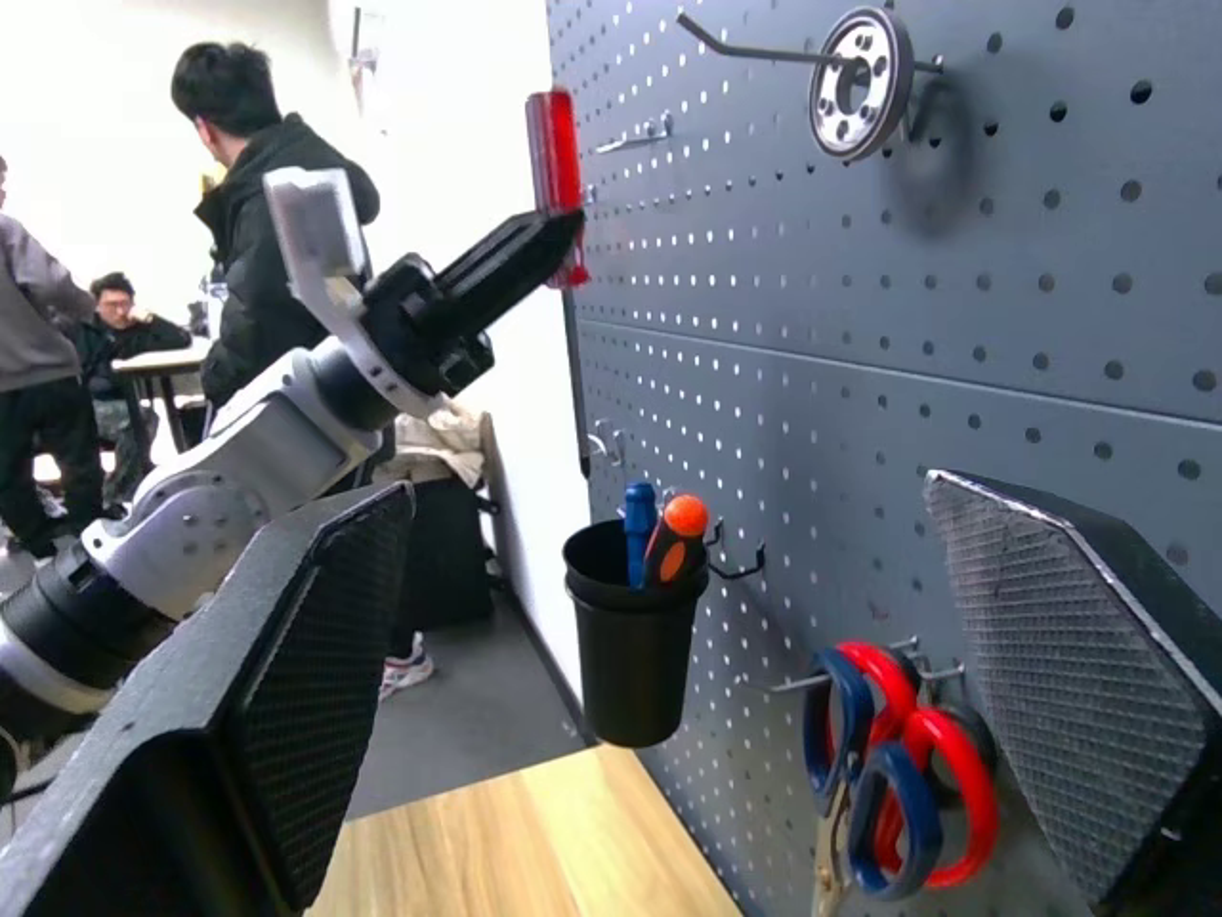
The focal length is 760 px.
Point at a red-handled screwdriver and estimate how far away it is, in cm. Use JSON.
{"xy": [676, 545], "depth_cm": 37.0}
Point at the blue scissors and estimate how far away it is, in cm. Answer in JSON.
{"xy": [850, 774], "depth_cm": 29.4}
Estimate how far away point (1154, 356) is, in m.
0.199
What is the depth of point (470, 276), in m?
0.313
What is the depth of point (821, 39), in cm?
29.4
